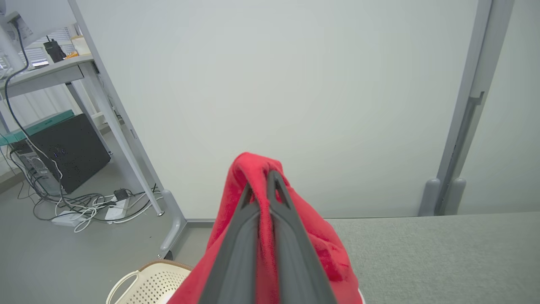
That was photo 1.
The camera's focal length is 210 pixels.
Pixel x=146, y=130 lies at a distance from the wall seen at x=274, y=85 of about 45.4 cm.
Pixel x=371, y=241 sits 34.5 cm from the camera.
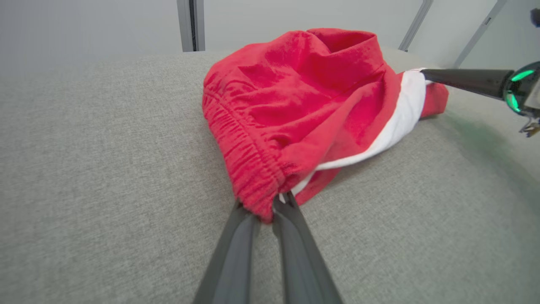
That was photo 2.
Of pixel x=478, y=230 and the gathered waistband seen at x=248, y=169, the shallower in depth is the gathered waistband seen at x=248, y=169.
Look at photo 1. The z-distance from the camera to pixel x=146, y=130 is 68.4 cm.
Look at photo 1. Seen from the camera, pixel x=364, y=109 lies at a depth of 55.1 cm.
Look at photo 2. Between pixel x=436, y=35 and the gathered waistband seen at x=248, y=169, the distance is 139.1 cm.
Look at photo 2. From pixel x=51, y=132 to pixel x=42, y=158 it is 2.8 cm.
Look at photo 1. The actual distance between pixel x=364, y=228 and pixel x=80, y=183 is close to 199.2 cm.
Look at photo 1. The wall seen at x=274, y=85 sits 55.3 cm from the camera.
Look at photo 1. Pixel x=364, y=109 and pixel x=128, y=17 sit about 65.7 cm from each other.
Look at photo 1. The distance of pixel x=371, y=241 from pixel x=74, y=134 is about 205.2 cm.
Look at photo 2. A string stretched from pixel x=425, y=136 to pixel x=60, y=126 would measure 31.8 cm.
